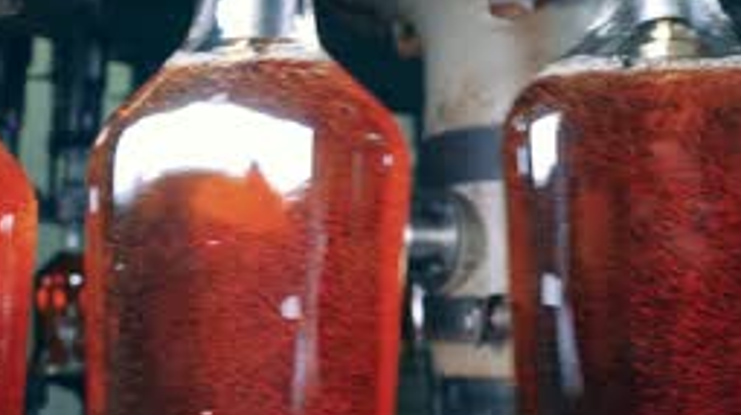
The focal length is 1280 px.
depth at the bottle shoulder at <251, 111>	38 cm
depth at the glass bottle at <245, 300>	37 cm
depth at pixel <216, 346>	37 cm
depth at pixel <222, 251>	37 cm
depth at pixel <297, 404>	37 cm
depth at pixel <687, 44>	40 cm
